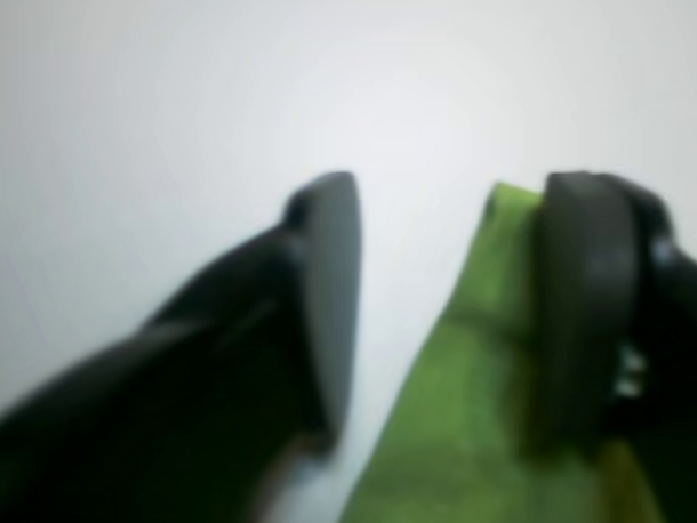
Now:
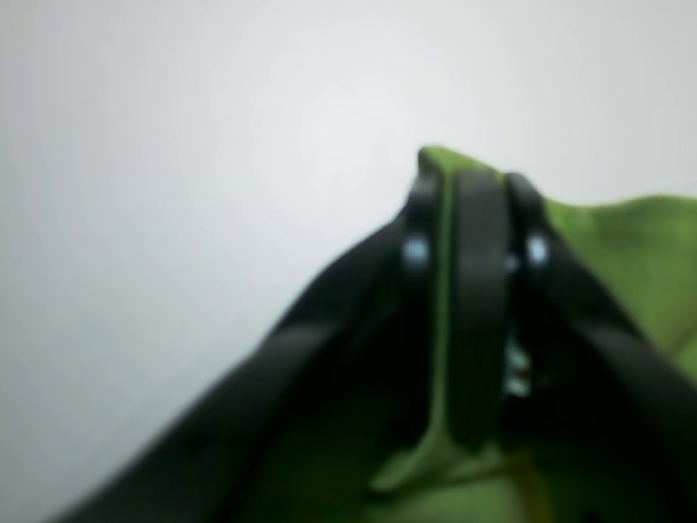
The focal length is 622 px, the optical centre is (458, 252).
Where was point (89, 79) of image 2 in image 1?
[184, 159]
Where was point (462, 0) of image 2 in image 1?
[571, 110]
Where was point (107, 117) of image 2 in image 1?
[199, 202]
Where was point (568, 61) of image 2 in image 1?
[676, 186]
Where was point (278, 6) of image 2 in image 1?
[383, 99]
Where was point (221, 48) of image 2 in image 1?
[321, 139]
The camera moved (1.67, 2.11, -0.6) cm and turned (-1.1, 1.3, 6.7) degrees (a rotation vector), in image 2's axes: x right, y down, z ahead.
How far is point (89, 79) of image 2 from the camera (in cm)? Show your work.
Same point in image 1: (184, 159)
Lens distortion: small
Corrected for the turn = (184, 159) rotated by (1.1, -1.3, -6.7) degrees = (156, 180)
Shift in y = 180 - 79 = 101 px
Pixels from centre = 180 - 252 = -72 px
Depth = (focal length · move down - pixels from centre · move ahead) / shift = (622 · 2.11 - (-72) · (-0.6)) / 101 = (1312.42 - 43.2) / 101 = 1269.22 / 101 = 12.6 cm
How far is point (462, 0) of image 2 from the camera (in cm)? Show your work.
Same point in image 1: (571, 110)
Lens distortion: small
Corrected for the turn = (571, 110) rotated by (1.1, -1.3, -6.7) degrees = (539, 87)
Shift in y = 87 - 0 = 87 px
Pixels from centre = 87 - 252 = -165 px
Depth = (focal length · move down - pixels from centre · move ahead) / shift = (622 · 2.11 - (-165) · (-0.6)) / 87 = (1312.42 - 99) / 87 = 1213.42 / 87 = 13.9 cm
